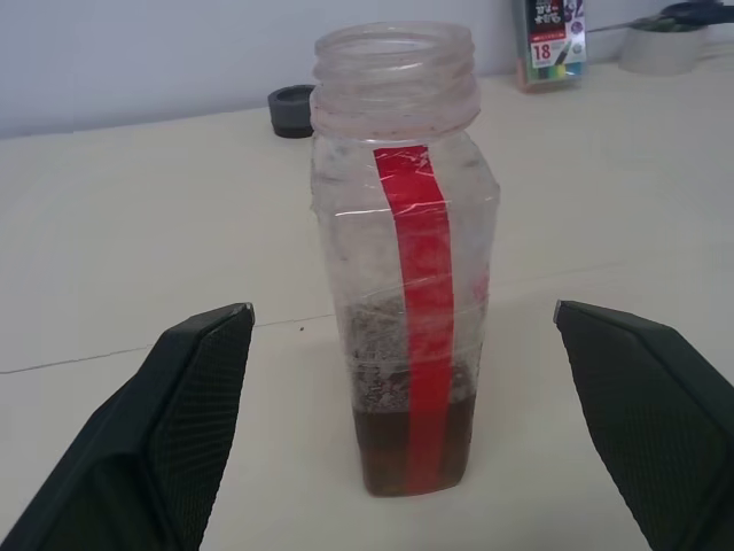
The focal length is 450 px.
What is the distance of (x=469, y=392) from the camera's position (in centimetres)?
13.6

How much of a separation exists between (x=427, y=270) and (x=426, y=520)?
4.18 inches

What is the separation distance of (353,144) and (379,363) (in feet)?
0.189

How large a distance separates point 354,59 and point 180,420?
0.076 m

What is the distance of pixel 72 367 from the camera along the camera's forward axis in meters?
0.232

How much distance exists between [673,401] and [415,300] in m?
0.057

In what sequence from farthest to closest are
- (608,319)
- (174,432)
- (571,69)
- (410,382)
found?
1. (571,69)
2. (410,382)
3. (608,319)
4. (174,432)

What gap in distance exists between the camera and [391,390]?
12.9 centimetres

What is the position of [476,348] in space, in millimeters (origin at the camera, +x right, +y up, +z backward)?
(30, -20, -126)

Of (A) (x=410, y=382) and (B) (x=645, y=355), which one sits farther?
(A) (x=410, y=382)

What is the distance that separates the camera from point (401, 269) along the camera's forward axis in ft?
0.341

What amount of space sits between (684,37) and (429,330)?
579 mm

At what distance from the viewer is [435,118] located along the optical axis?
0.097m

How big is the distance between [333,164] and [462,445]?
0.103 m

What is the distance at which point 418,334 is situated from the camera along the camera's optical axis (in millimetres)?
116

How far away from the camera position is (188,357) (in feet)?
0.229

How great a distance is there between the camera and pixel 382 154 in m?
0.100

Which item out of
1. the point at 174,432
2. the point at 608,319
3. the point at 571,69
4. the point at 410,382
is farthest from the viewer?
the point at 571,69

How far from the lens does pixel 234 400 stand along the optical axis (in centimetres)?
8.6

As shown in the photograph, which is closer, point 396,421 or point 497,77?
point 396,421

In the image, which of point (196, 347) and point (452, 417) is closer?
point (196, 347)

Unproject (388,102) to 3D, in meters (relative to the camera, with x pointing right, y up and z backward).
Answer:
(0.004, 0.036, -0.093)

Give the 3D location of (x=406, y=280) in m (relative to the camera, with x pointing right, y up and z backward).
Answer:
(0.009, -0.001, -0.106)
